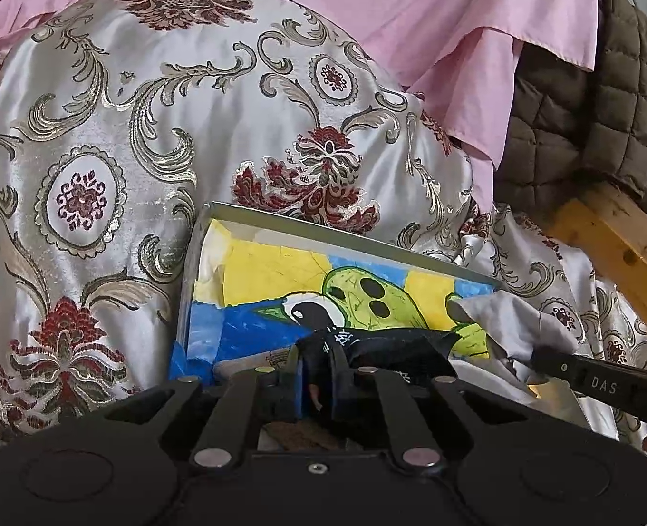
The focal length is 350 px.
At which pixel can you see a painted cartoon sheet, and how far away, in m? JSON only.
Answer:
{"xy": [266, 275], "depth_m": 0.275}

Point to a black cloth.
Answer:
(390, 346)

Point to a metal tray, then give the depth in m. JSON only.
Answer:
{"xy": [219, 223], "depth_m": 0.270}

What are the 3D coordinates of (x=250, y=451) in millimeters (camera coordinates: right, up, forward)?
(-14, -37, 62)

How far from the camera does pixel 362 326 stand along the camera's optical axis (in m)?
0.28

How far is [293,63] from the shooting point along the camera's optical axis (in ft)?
1.11

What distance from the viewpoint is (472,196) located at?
1.797 ft

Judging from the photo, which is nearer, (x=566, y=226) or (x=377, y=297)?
(x=377, y=297)

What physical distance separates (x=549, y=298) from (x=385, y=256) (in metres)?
0.26

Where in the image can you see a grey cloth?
(509, 323)

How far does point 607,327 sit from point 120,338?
53.8 centimetres

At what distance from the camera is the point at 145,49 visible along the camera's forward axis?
242 millimetres

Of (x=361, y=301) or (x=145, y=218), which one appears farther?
(x=361, y=301)

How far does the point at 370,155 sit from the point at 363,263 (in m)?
0.11

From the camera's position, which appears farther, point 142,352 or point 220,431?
point 142,352

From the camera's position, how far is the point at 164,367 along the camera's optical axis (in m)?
0.17

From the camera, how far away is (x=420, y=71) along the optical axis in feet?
2.17

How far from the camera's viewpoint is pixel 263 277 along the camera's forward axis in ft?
0.89

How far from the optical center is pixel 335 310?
0.28 meters

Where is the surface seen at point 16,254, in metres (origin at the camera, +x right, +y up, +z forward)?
(-0.177, 0.006, 0.148)

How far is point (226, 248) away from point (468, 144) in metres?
0.46
